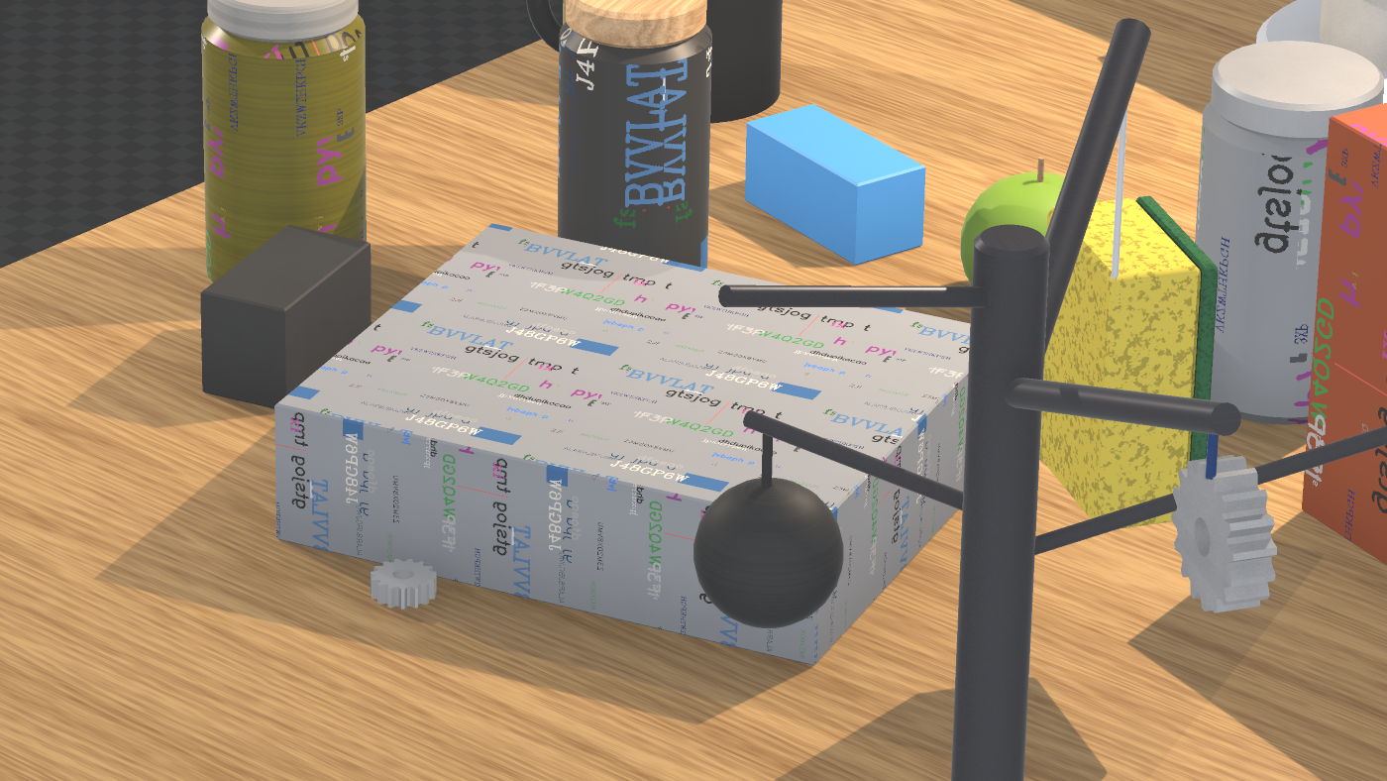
Q1. Report the depth value at the box seen at column 283, row 314.
A1. 2.28 m

Q2. does the surface at column 73, row 244 sit further than 1 m away from the lens
A2. yes

Q3. Estimate the real-world distance between the box seen at column 283, row 314 and the gear seen at column 403, row 584.
A3. 0.17 m

